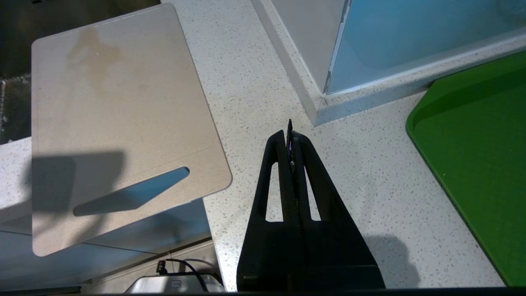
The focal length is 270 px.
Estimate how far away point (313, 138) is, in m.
0.363
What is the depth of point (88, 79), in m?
0.408
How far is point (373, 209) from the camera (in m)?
0.318
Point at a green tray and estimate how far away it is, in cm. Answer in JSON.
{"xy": [477, 156], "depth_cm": 34.1}
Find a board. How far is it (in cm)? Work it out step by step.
Pixel: (115, 115)
Edge pixels: (31, 151), (203, 92)
Size in the image = √((203 − 31)² + (151 − 92)²) = 182 px
Real size ≈ 24.8 cm
Distance = focal length × real size ÷ size in the image = 270 × 24.8 ÷ 182 = 36.8 cm
